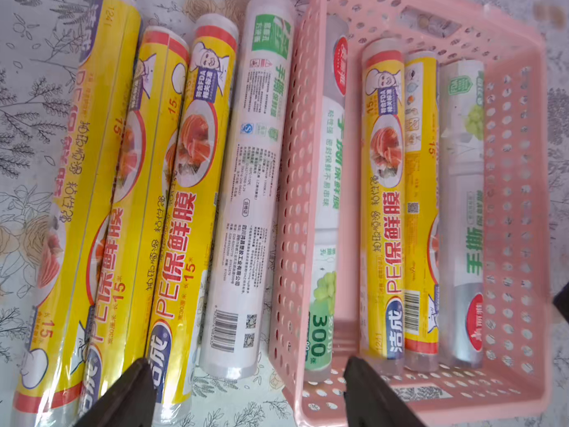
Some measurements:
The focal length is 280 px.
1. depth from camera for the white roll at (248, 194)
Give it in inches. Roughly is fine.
The depth is 9 inches.
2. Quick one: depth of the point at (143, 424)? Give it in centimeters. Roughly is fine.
About 7 centimeters from the camera.
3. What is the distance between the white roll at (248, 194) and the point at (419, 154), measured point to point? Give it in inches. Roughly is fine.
Just about 7 inches.
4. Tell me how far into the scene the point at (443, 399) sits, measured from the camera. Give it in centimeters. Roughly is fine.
Around 25 centimeters.
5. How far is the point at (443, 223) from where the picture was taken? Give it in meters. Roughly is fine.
The depth is 0.32 meters.
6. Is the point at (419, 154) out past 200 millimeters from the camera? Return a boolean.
true
